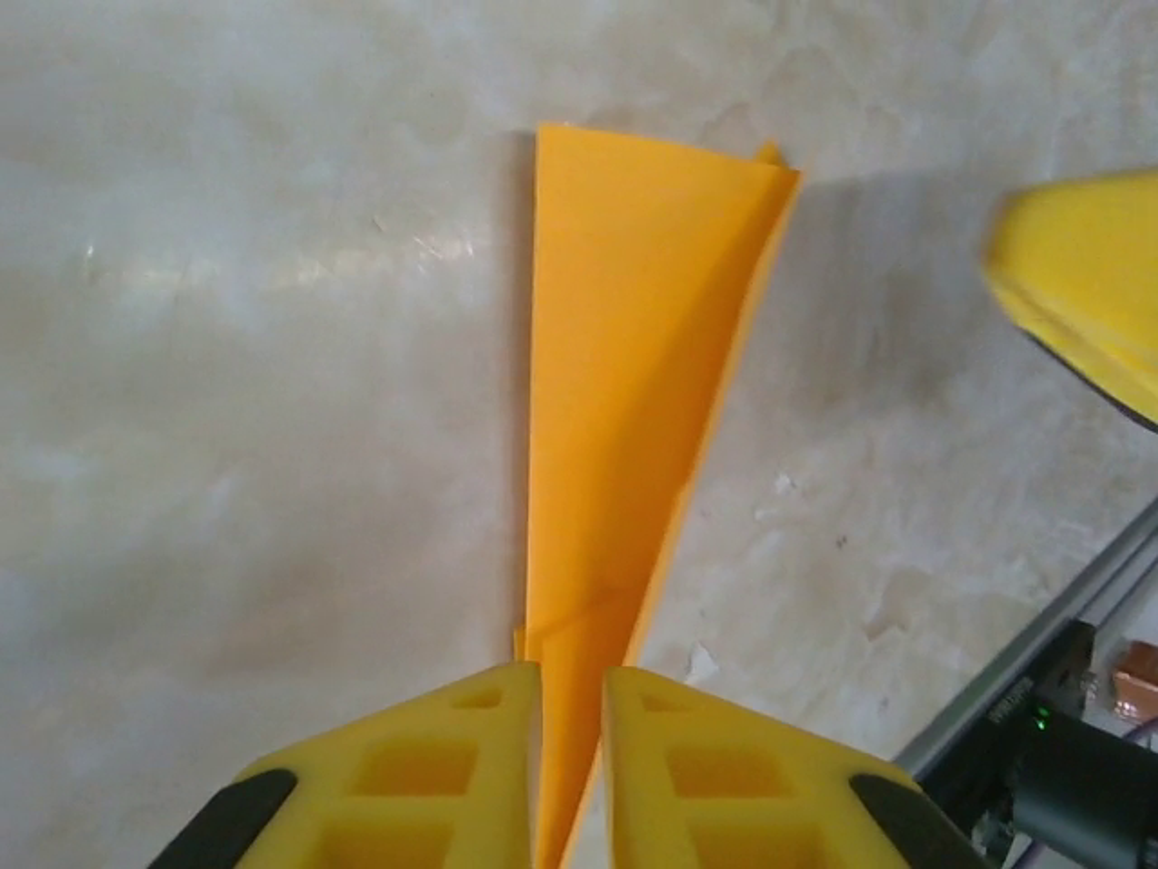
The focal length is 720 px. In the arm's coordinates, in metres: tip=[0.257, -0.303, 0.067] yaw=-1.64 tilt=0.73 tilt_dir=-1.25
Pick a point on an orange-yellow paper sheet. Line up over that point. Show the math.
Orange-yellow paper sheet: pixel (657, 234)
Spot straight below the gripper: (390, 578)
Gap right in the picture ~ 0.063 m
Gap up in the picture ~ 0.065 m
Picture right, in the arm's axes = (cos(yaw), sin(yaw)) = (cos(-1.64), sin(-1.64)) = (-0.069, -0.998)
Picture up, in the arm's axes = (-sin(yaw), cos(yaw)) = (0.998, -0.069)
Move = gap right * picture right + gap up * picture up = 0.063 * (-0.069, -0.998) + 0.065 * (0.998, -0.069) = (0.061, -0.067) m
New position = tip + move = (0.257, -0.303) + (0.061, -0.067) = (0.318, -0.370) m
Length of the move = sqrt(0.061**2 + (-0.067)**2) = 0.091 m
Lined up to begin with (within 0.02 m)? 0.091 >= 0.02, so no
